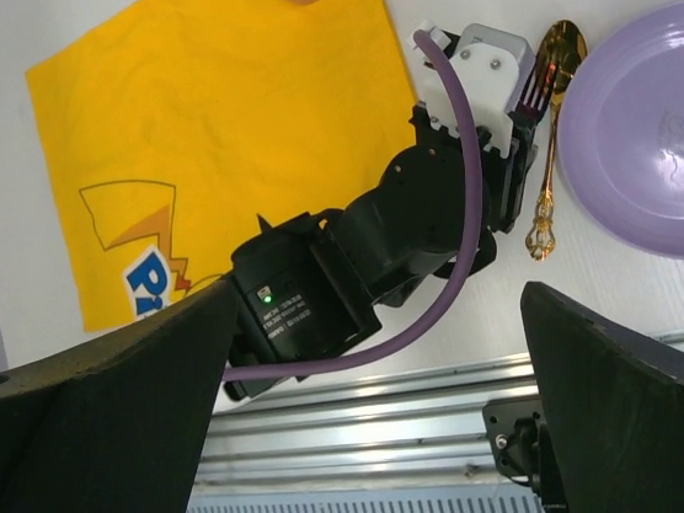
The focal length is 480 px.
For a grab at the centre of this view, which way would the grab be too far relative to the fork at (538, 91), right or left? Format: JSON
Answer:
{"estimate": "left"}
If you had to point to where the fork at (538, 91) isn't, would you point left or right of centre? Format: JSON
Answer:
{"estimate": "left"}
